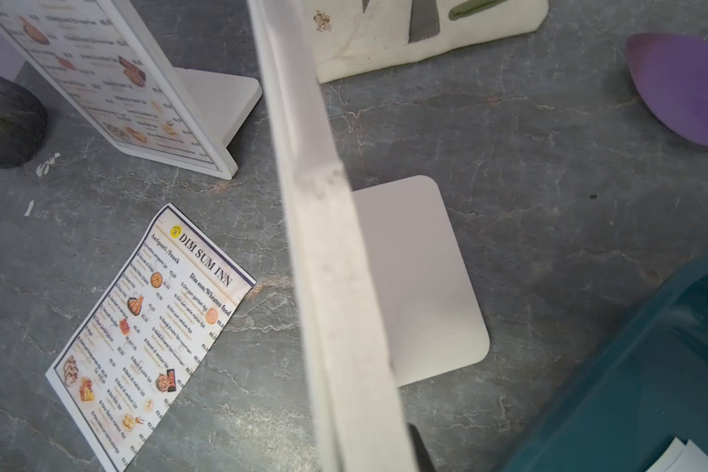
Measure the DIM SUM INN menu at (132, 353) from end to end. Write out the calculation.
Physical size ~ 20.7 cm
Edge pixels: (80, 429), (211, 242)
Apparent size = sqrt((211 - 80)**2 + (429 - 242)**2) = 228 px
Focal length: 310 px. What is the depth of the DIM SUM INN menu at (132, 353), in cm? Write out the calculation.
Distance from the camera = focal length * physical size / apparent size = 310 * 20.7 / 228 = 28.1 cm
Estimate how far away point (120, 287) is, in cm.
31.9
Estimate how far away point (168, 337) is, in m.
0.294
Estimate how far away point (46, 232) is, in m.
0.358
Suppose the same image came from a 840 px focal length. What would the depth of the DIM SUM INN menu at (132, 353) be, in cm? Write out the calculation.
Distance from the camera = focal length * physical size / apparent size = 840 * 20.7 / 228 = 76.3 cm
